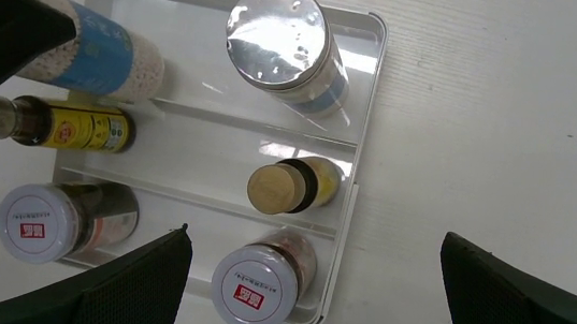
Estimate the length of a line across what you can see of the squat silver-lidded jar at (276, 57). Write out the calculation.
Actual size ~ 5.4 cm
Endpoints: (242, 75), (330, 31)
Apparent size = sqrt((330 - 242)**2 + (75 - 31)**2) = 98 px
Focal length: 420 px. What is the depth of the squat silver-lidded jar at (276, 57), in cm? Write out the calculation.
Depth = focal length * actual size / apparent size = 420 * 5.4 / 98 = 23.1 cm
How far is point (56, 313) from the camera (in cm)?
7.8
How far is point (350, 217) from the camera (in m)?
0.351
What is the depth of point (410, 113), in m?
0.376
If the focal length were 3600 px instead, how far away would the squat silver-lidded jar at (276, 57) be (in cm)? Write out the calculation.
Depth = focal length * actual size / apparent size = 3600 * 5.4 / 98 = 198.4 cm
